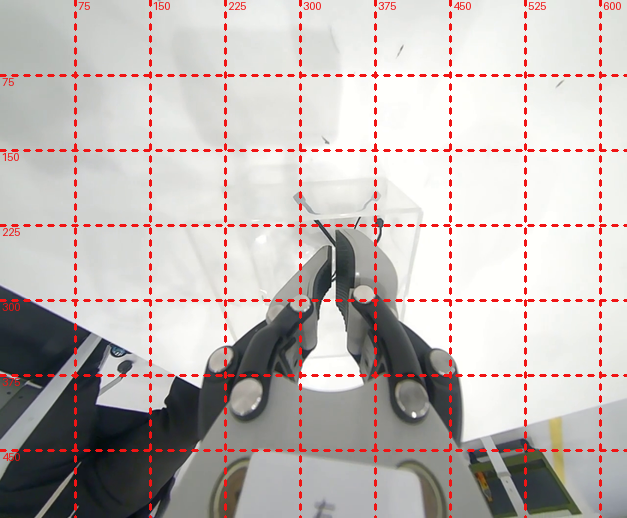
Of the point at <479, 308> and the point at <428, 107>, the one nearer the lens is the point at <428, 107>.
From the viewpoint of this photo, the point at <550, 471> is 70 inches away.
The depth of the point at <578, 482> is 103 inches.
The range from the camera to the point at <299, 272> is 4 inches.
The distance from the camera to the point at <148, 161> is 4 inches.
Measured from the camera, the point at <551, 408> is 11 inches away.
